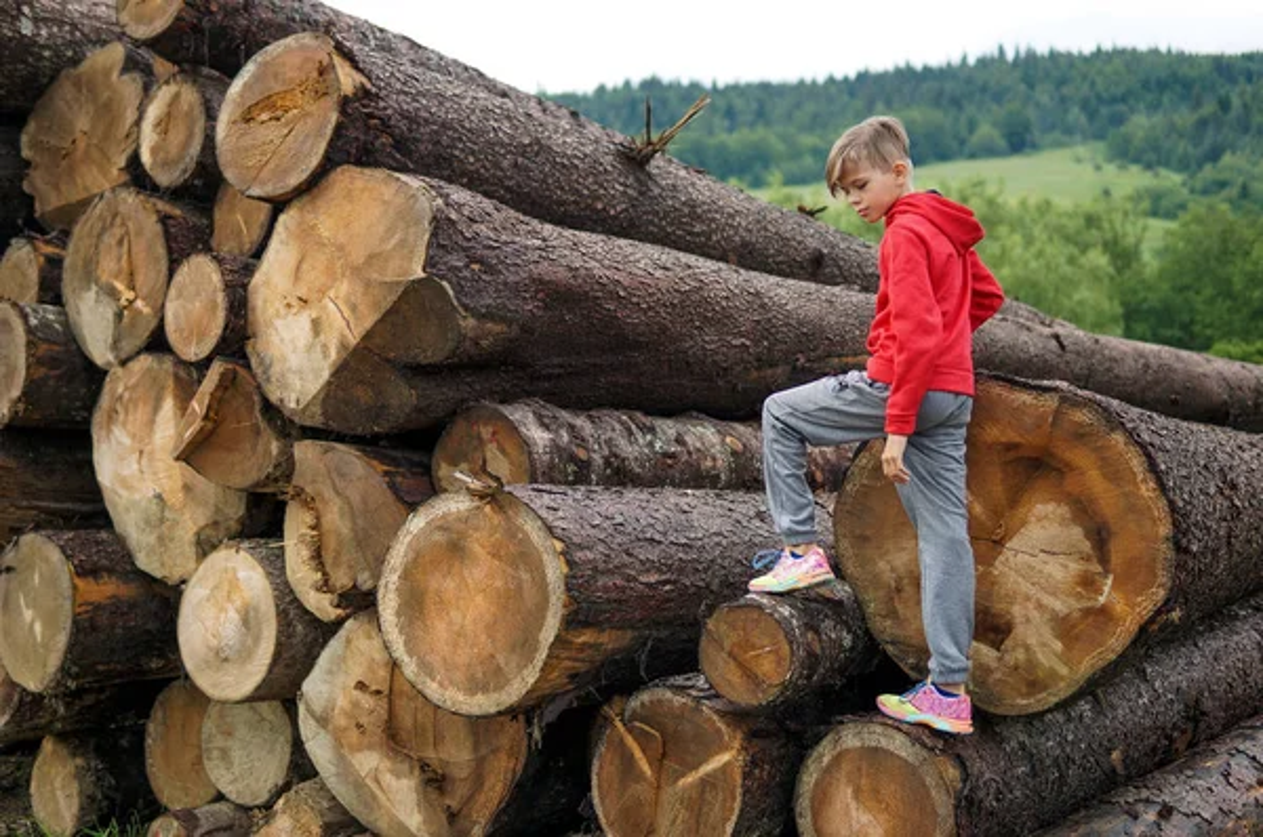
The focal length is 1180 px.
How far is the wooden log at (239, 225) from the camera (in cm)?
423.0
